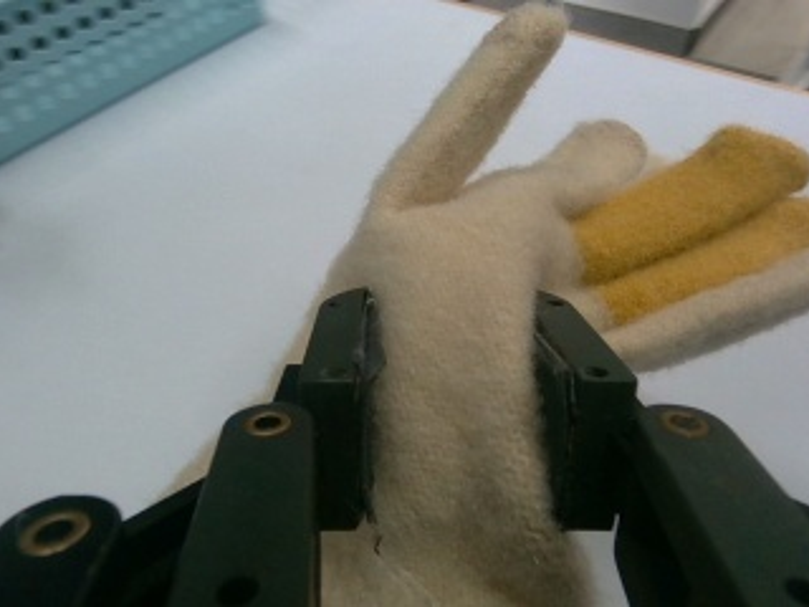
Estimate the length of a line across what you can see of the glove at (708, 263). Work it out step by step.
Actual span: about 4.0 cm
Edge pixels: (655, 175), (750, 331)
Span in pixels = sqrt((750 - 655)^2 + (331 - 175)^2) = 183 px
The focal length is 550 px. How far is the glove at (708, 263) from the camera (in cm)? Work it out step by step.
Depth = focal length * actual span / span in pixels = 550 * 4.0 / 183 = 12.0 cm
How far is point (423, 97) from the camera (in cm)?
35.5
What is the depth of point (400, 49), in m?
0.40
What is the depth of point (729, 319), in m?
0.11
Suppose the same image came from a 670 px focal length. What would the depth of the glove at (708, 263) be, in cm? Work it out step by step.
Depth = focal length * actual span / span in pixels = 670 * 4.0 / 183 = 14.6 cm
